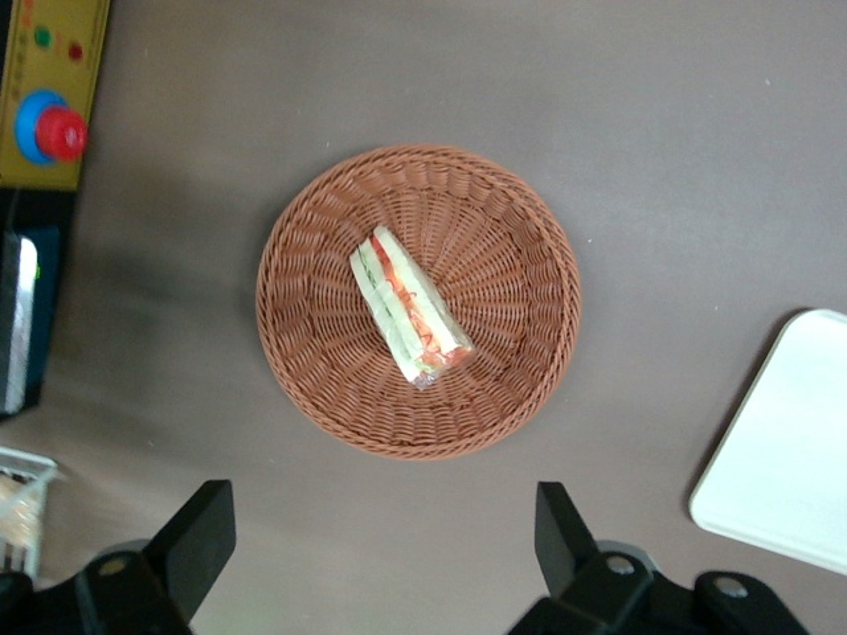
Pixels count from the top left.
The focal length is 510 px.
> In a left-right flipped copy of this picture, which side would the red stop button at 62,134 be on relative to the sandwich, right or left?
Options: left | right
right
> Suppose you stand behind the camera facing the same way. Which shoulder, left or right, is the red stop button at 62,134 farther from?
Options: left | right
right
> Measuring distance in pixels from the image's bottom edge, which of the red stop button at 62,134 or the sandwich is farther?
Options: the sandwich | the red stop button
the red stop button
